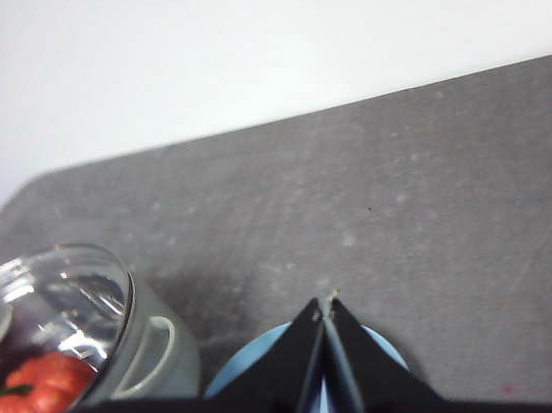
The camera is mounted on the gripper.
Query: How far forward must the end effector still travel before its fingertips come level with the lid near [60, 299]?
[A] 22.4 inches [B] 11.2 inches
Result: [B]
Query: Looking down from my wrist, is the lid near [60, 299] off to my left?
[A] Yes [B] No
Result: [A]
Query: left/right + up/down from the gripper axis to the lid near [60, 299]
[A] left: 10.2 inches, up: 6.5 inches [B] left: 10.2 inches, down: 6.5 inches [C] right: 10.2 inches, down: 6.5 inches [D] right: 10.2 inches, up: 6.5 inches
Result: [B]
